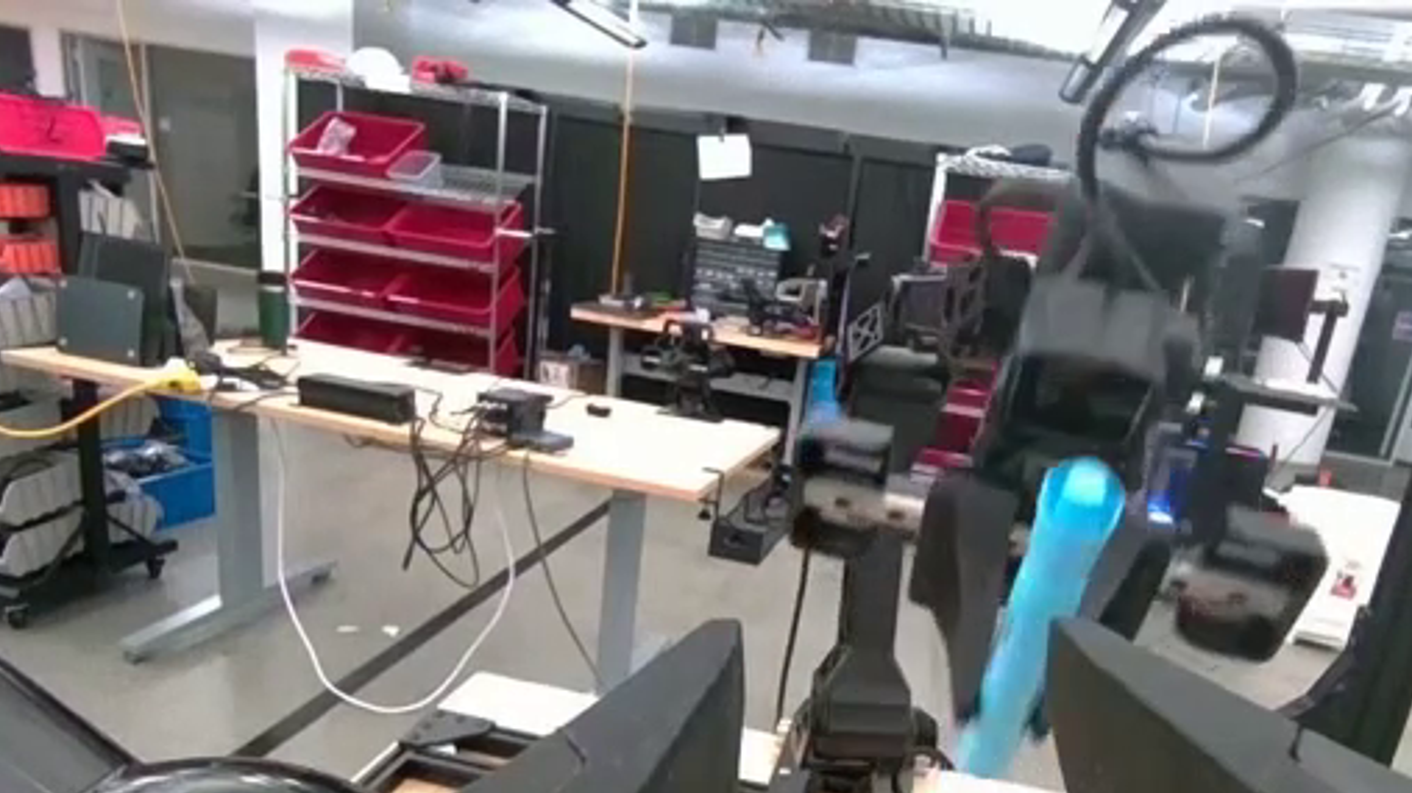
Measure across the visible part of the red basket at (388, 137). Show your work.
Physical size ~ 59.2 cm
Opposite edges: (298, 135), (405, 150)
Apparent size = sqrt((405 - 298)**2 + (150 - 135)**2) = 108 px
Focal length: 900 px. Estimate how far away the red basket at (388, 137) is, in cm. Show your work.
Distance = focal length * physical size / apparent size = 900 * 59.2 / 108 = 493.3 cm
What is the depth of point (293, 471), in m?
3.867
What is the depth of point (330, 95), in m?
4.873
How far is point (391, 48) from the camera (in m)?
4.967
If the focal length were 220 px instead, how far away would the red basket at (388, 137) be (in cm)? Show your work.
Distance = focal length * physical size / apparent size = 220 * 59.2 / 108 = 120.6 cm
